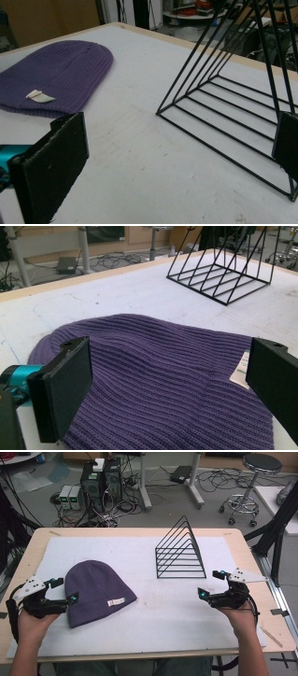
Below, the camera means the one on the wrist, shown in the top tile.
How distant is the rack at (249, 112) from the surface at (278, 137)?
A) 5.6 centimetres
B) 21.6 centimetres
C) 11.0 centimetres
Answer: B
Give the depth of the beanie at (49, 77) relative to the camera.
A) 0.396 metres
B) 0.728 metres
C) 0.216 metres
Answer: A
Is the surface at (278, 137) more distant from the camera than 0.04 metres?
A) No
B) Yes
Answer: B
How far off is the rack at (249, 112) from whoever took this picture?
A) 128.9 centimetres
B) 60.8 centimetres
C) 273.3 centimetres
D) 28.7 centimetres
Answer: D
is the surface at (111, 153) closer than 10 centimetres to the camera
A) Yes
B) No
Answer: B
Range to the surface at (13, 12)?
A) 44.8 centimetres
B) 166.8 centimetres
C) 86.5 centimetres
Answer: B
